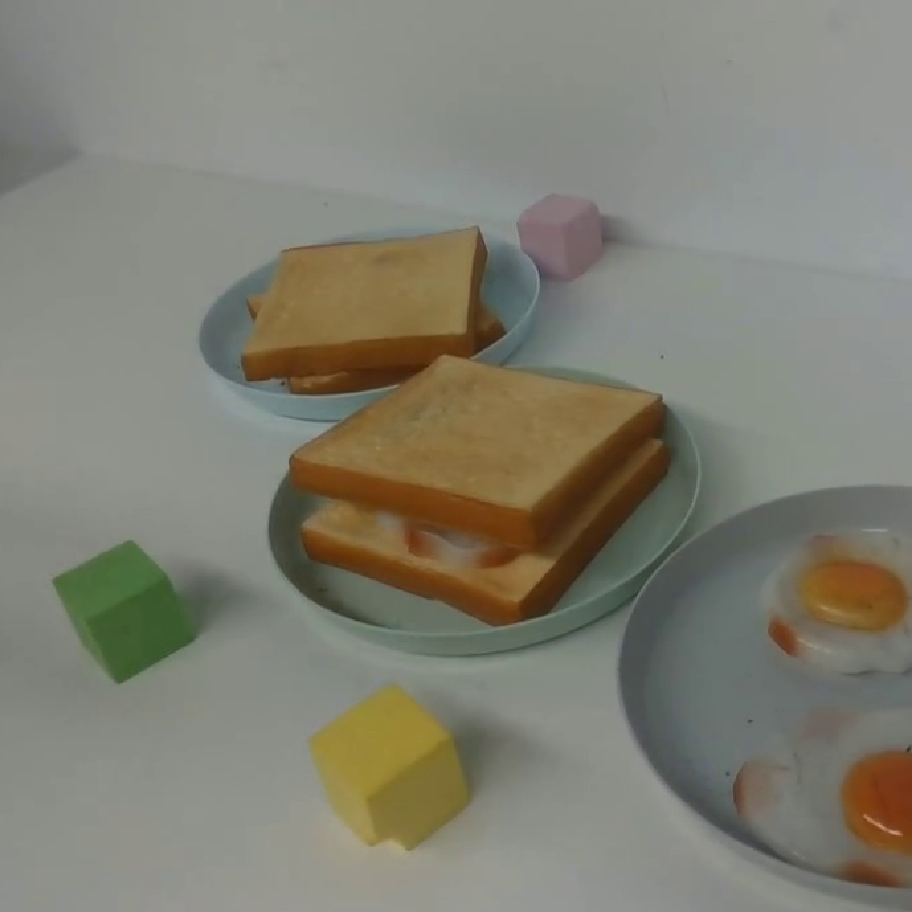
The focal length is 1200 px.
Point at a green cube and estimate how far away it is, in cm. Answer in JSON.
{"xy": [119, 597], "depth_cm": 46.4}
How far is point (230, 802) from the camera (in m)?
0.421
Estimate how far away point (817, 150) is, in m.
0.634
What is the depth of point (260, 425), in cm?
61.4
